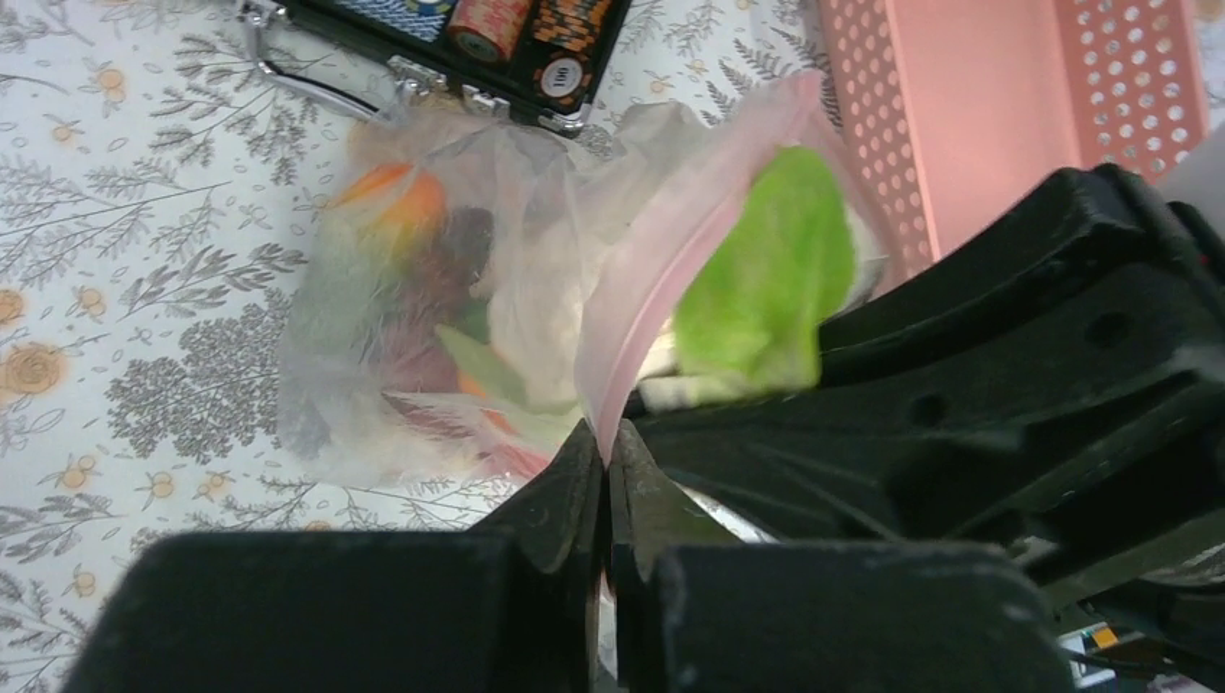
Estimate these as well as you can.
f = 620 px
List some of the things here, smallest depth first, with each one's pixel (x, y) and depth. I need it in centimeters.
- poker chip: [564, 78]; 38.7 cm
- pink plastic basket: [952, 110]; 45.4 cm

